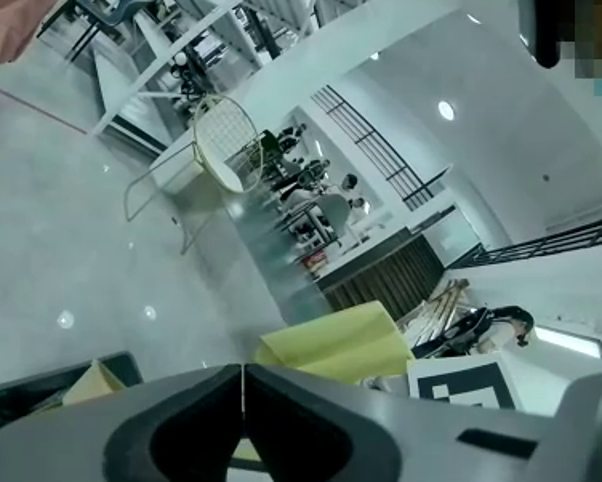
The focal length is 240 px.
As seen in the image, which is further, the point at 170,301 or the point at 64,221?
the point at 170,301

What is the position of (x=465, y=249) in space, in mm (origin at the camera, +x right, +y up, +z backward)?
(4697, -196, -6627)

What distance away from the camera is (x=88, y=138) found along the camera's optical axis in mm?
934

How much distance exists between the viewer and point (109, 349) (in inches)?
21.32

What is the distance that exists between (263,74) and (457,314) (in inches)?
211.02

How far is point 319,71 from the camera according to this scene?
4.563 ft

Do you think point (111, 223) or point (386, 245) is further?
point (386, 245)

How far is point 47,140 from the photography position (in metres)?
0.647

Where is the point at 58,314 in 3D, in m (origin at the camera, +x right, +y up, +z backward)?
(-0.651, -0.206, -0.437)

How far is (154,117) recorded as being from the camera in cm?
154.2

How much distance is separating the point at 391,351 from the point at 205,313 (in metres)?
0.963

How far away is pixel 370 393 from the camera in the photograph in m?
0.078

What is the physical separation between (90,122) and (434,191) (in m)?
7.861

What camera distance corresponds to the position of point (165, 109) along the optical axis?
1.751 meters

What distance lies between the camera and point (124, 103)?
0.987m

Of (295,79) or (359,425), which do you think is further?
(295,79)

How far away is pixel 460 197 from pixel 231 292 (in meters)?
7.780

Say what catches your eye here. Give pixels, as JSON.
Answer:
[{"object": "bin", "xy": [23, 394]}]
